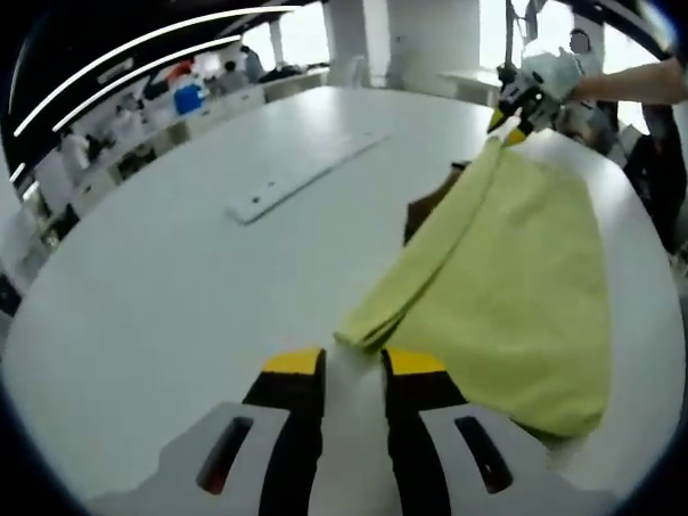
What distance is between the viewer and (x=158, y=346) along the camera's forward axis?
13.8 cm

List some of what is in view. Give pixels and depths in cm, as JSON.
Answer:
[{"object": "dark brown flat template", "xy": [430, 205], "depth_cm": 20.1}, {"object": "big round white table", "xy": [160, 275], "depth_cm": 19.1}, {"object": "soft yellow folded cloth garment", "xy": [512, 287], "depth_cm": 13.9}, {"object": "long white strip", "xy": [301, 175], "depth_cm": 27.9}]

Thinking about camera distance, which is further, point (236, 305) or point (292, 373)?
point (236, 305)

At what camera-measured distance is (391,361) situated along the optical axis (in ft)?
0.327

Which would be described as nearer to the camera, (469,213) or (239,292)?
(239,292)

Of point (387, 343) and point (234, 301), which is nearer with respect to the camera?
point (387, 343)

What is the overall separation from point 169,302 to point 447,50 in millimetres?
4733

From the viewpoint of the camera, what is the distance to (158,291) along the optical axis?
177 mm

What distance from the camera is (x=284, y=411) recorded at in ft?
0.212

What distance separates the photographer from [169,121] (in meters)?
1.364

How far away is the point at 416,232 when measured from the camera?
6.87 inches

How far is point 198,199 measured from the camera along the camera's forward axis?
27.9 cm

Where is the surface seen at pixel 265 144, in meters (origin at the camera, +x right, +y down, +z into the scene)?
(-0.143, -0.205, 0.389)

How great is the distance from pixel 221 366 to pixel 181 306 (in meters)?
0.070

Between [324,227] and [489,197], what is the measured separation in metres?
0.169

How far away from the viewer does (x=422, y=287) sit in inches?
5.75

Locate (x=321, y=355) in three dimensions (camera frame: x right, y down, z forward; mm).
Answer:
(-10, 44, 102)

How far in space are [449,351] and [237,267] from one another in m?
0.168
